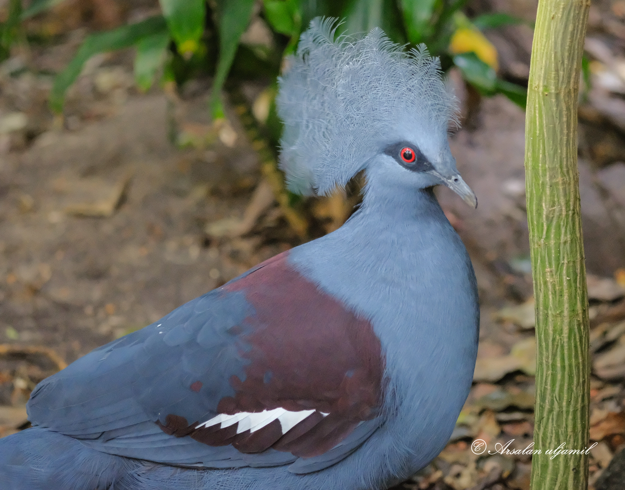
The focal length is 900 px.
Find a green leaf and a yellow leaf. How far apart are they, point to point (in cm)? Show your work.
Green leaf: at (101, 47), depth ≈ 105.3 cm
Yellow leaf: at (474, 45), depth ≈ 119.0 cm
Gap in the image plane ≈ 46.3 cm
Depth gap = 119.0 − 105.3 = 13.7 cm
Distance = √(gap in the image plane² + depth gap²) = √(46.3² + 13.7²) = 48.3 cm
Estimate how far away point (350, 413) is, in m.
0.694
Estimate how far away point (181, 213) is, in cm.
121.0
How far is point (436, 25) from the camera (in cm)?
101.9
